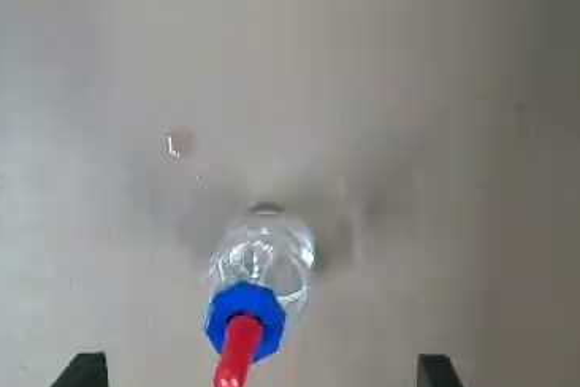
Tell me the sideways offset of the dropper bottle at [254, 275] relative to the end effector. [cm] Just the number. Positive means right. -1.3
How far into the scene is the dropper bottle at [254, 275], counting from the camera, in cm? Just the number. 28.8
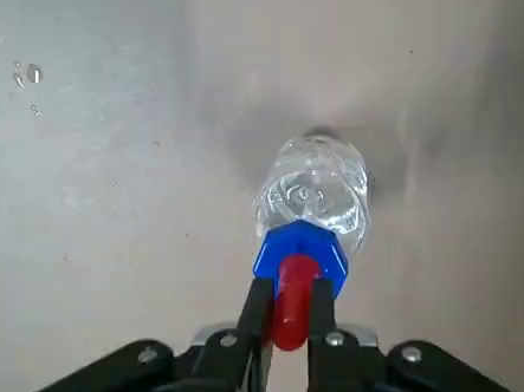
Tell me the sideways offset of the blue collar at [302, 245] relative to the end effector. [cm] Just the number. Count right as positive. 0.2
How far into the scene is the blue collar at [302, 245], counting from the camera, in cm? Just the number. 17.3
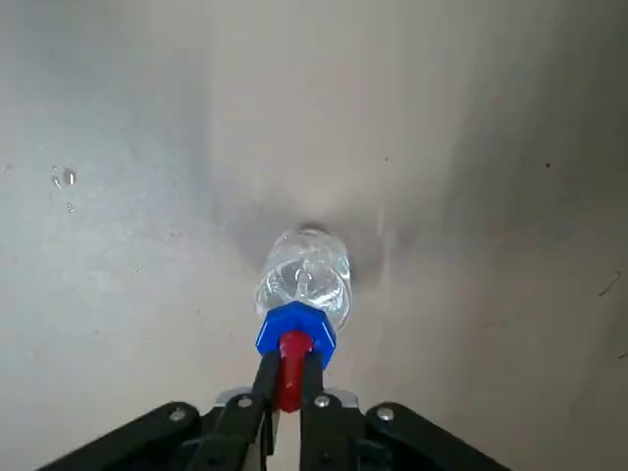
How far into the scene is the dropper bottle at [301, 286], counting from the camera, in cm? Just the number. 19.7
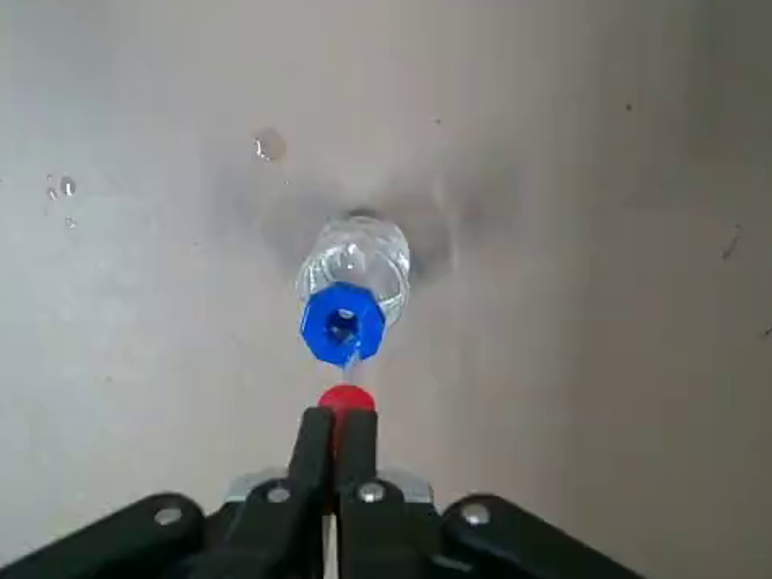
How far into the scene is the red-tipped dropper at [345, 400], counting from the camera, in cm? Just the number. 15.6
